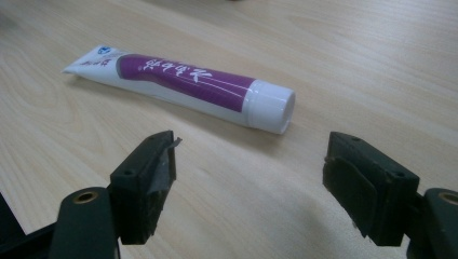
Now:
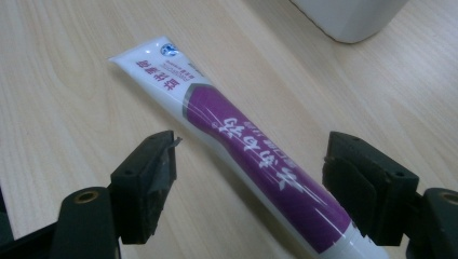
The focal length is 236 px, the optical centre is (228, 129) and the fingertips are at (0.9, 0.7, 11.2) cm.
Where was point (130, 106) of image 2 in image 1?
[86, 98]
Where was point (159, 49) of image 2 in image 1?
[96, 52]
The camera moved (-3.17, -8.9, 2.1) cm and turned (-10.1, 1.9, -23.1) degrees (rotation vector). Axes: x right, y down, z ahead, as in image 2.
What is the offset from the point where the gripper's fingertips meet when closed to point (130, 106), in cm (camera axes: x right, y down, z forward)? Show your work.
In image 1: (86, 98)
Lens distortion: small
With the camera's turn undone = (86, 98) rotated by (10.1, -1.9, 23.1) degrees = (100, -6)
Shift in y = -6 - 106 = -112 px
Pixels from centre = -6 - 129 = -135 px
Depth = (focal length * move down - pixels from centre * move ahead) / shift = (236 * (-8.9) - (-135) * 2.1) / (-112) = (-2100.4 - (-283.5)) / (-112) = -1816.9 / (-112) = 16.2 cm
Right of the camera = (x - centre x) * depth / focal length = (130 - 228) * 16.2 / 236 = -6.7 cm
Down from the camera = (y - centre y) * depth / focal length = (106 - 129) * 16.2 / 236 = -1.6 cm
From the fingertips = (right, down, depth) - fingertips = (-6.7, -1.6, 16.2) - (0.9, 0.7, 11.2) = (-7.6, -2.3, 5.0) cm
Between the fingers? no
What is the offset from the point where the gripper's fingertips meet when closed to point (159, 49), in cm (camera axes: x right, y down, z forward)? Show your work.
In image 1: (96, 52)
Lens distortion: small
With the camera's turn undone = (96, 52) rotated by (10.1, -1.9, 23.1) degrees = (127, -53)
Shift in y = -53 - 49 = -102 px
Pixels from centre = -53 - 129 = -182 px
Depth = (focal length * move down - pixels from centre * move ahead) / shift = (236 * (-8.9) - (-182) * 2.1) / (-102) = (-2100.4 - (-382.2)) / (-102) = -1718.2 / (-102) = 16.8 cm
Right of the camera = (x - centre x) * depth / focal length = (159 - 228) * 16.8 / 236 = -4.9 cm
Down from the camera = (y - centre y) * depth / focal length = (49 - 129) * 16.8 / 236 = -5.7 cm
From the fingertips = (right, down, depth) - fingertips = (-4.9, -5.7, 16.8) - (0.9, 0.7, 11.2) = (-5.8, -6.4, 5.6) cm
Between the fingers? no
